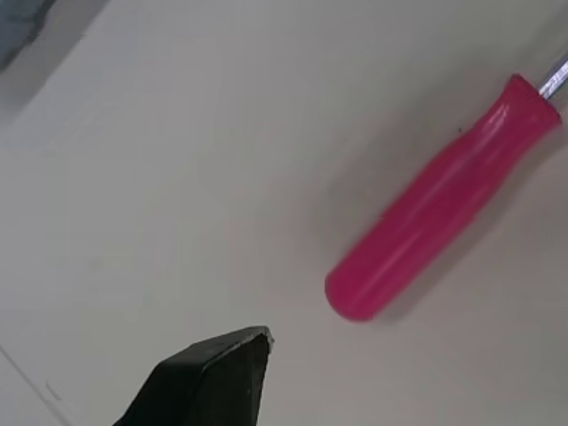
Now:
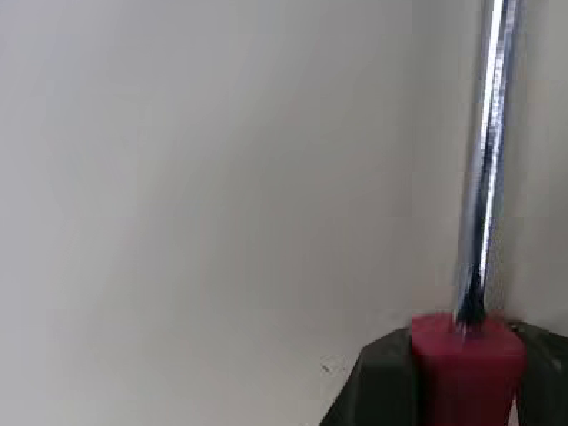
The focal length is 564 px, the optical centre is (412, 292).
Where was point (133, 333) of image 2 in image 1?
[338, 60]
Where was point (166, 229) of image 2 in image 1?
out of view
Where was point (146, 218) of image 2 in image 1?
out of view
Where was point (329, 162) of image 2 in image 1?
out of view
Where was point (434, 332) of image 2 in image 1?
[522, 103]
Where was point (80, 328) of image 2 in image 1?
[306, 47]
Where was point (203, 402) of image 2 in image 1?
[362, 118]
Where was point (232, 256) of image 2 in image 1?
[418, 27]
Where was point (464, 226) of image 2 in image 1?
[561, 49]
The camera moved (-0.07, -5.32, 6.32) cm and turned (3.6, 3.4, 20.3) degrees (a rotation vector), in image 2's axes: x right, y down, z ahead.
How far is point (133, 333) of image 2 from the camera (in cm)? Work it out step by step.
Match in image 1: (338, 60)
Lens distortion: small
With the camera's turn undone = (338, 60) rotated by (-3.6, -3.4, -20.3) degrees = (237, 142)
Shift in y = 142 - 333 = -191 px
Pixels from centre = 142 - 292 = -150 px
Depth = (focal length * move down - pixels from centre * move ahead) / shift = (564 * (-5.32) - (-150) * 6.32) / (-191) = (-3000.48 - (-948)) / (-191) = -2052.48 / (-191) = 10.7 cm
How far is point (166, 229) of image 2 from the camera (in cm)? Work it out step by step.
Match in image 1: out of view, so can't triangulate
Estimated depth ~ 9.7 cm
